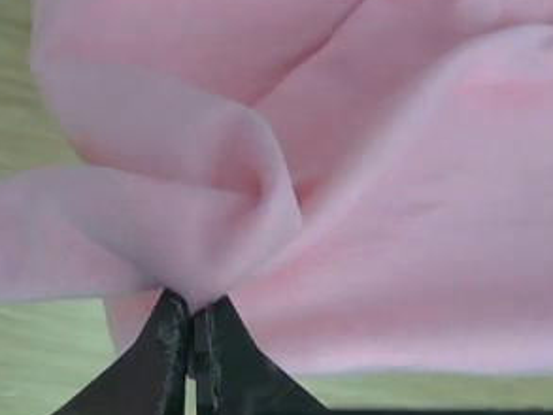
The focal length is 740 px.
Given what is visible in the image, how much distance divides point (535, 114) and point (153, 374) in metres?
0.325

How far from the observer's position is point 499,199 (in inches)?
14.69

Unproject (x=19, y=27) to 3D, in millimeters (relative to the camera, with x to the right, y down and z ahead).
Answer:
(-116, -81, 326)

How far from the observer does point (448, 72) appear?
1.167 feet

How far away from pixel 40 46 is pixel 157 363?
249mm

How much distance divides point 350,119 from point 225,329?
0.804ft

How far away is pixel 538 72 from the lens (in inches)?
14.88

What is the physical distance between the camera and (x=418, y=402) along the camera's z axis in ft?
1.377

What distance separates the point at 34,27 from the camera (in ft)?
1.053

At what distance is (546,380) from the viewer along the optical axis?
433 mm

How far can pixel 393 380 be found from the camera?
1.346 ft

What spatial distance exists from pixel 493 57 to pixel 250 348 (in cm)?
28.7

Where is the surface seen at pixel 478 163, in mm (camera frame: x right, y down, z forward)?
(98, -21, 371)

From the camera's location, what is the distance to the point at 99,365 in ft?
1.192

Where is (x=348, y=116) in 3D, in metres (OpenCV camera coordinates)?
(0.033, -0.043, 0.355)

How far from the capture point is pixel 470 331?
0.355m

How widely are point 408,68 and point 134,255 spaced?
0.707 ft
